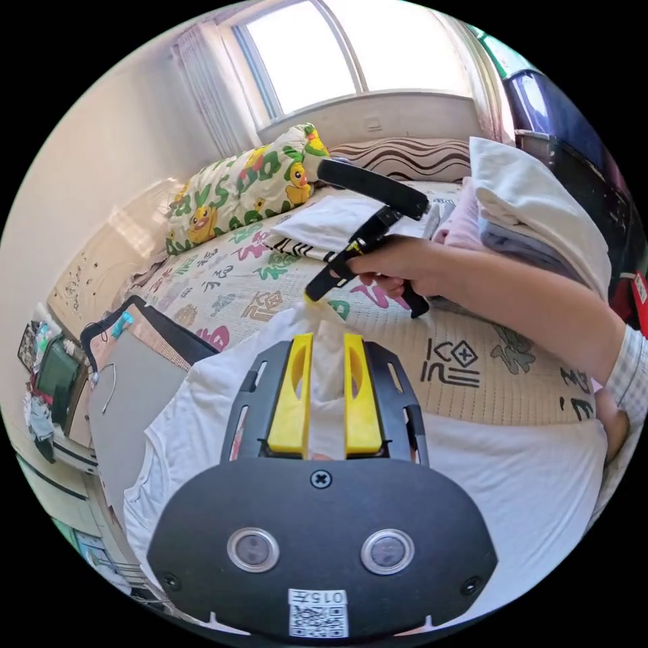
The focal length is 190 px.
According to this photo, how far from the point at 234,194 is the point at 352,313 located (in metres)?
1.024

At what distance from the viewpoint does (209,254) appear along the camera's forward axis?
77.4cm

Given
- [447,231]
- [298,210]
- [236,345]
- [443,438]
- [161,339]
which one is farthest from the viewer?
[298,210]

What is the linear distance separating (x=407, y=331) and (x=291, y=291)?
0.812ft

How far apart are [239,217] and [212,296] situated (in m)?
0.606

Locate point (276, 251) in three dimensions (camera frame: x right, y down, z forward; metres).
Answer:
(-0.141, -0.222, 0.500)

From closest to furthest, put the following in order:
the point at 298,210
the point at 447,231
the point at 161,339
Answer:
the point at 447,231 → the point at 161,339 → the point at 298,210

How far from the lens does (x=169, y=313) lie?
0.549 m

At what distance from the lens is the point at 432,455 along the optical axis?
15.8cm

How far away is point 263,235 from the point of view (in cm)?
66.6

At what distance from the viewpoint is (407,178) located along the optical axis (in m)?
0.777

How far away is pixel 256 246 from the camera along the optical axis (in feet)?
2.002

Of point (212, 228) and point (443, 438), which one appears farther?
point (212, 228)

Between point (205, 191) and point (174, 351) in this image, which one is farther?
point (205, 191)

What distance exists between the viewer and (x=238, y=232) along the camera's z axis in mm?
821

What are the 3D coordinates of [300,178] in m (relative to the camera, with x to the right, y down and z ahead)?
(-0.121, -0.704, 0.710)

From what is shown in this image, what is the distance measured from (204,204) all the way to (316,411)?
1265mm

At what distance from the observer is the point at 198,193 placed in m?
0.840

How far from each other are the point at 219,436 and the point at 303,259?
41.1cm

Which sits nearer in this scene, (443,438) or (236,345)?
(443,438)

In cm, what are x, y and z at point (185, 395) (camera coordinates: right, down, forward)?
(-26.7, 12.4, 28.7)

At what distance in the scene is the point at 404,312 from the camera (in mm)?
289

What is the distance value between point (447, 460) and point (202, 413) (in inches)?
13.89
